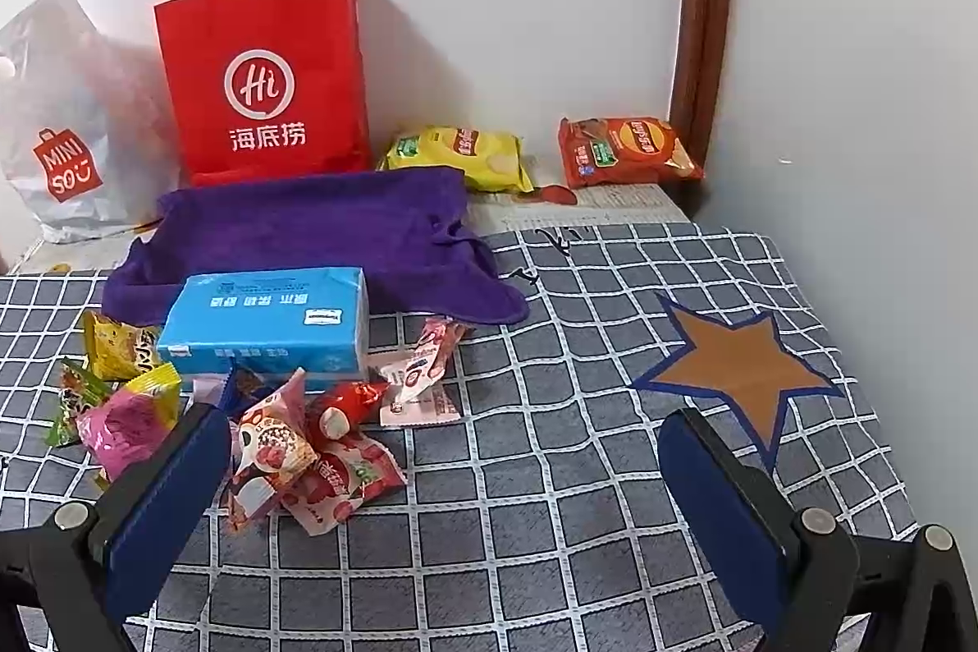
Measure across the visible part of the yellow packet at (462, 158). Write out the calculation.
True size ≈ 16.7 cm
Edges: (388, 150), (523, 165)
Size in the image = √((523 - 388)² + (165 - 150)²) = 136 px
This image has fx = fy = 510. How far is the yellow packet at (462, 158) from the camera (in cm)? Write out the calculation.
Distance = focal length × true size / size in the image = 510 × 16.7 / 136 = 62.6 cm
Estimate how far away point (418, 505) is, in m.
0.282
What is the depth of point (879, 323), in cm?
37.6
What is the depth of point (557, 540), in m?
0.263
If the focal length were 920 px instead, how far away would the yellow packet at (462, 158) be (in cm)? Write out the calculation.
Distance = focal length × true size / size in the image = 920 × 16.7 / 136 = 113.0 cm
